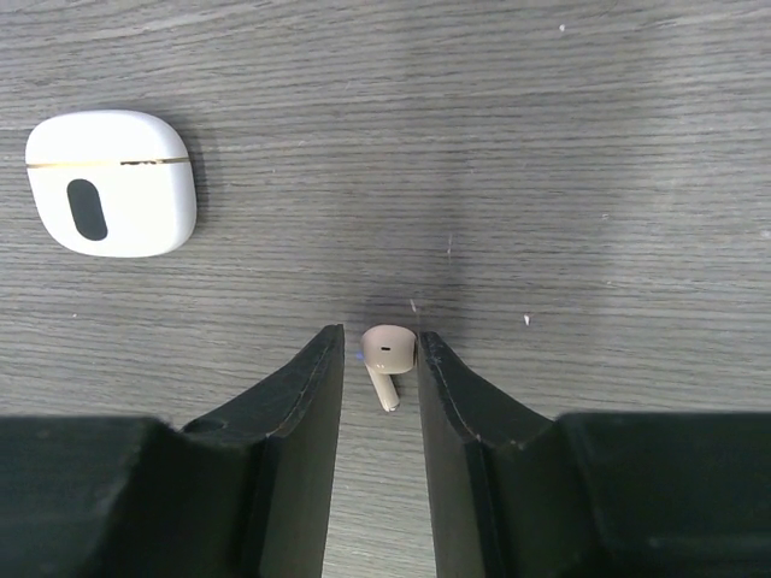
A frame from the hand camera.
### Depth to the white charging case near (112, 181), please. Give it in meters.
0.135 meters

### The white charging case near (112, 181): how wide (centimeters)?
5.0 centimeters

